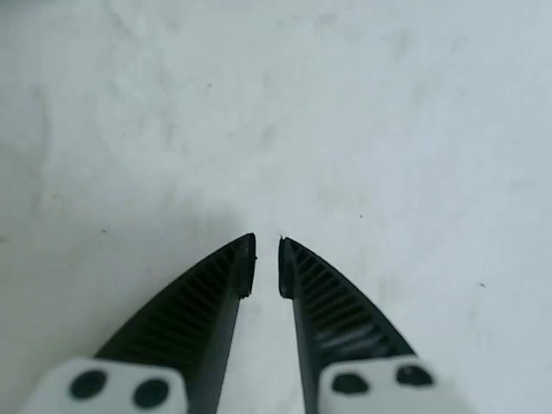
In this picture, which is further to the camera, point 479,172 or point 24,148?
point 479,172

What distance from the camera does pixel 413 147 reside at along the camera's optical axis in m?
0.182

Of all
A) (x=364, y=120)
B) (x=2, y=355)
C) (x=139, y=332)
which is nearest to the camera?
(x=139, y=332)

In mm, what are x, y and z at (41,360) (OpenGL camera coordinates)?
(-80, -51, -129)

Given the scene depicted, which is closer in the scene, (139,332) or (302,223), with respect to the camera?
(139,332)

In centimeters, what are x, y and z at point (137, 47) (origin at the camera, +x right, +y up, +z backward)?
(-5.9, 6.4, -15.6)

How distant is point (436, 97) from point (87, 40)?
15.6 cm

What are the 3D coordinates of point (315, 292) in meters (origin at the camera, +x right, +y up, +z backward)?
(0.009, -0.024, -0.108)

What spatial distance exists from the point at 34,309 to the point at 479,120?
0.208 metres

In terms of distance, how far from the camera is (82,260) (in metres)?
0.137

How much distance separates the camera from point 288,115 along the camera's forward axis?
0.550ft

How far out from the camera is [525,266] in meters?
0.186

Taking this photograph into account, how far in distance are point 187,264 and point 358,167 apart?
0.273ft

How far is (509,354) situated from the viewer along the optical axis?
175mm

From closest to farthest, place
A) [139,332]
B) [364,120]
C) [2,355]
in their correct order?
1. [139,332]
2. [2,355]
3. [364,120]

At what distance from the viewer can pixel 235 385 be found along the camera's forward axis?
143 millimetres

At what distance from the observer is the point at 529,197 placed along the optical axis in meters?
0.194

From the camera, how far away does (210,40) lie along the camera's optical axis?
0.165 m

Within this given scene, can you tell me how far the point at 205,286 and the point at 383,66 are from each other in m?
0.137

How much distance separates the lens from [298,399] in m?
0.148

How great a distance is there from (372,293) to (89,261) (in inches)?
4.32

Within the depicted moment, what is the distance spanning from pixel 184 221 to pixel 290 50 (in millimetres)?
90
